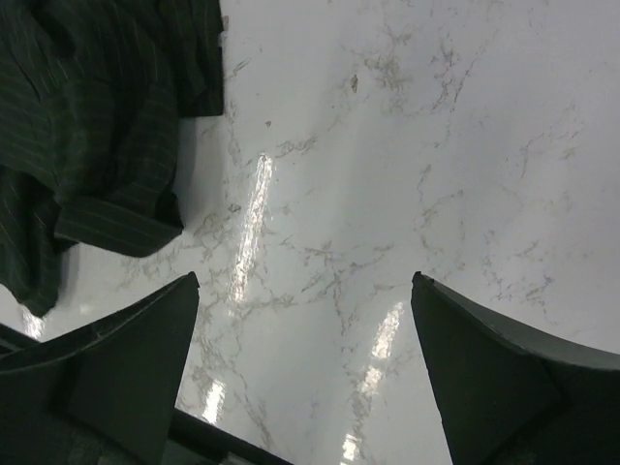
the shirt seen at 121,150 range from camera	0.318 metres
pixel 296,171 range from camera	0.331 metres
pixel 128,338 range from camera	0.093 metres
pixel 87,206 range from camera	0.305 metres
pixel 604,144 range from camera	0.268 metres
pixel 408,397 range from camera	0.332 metres
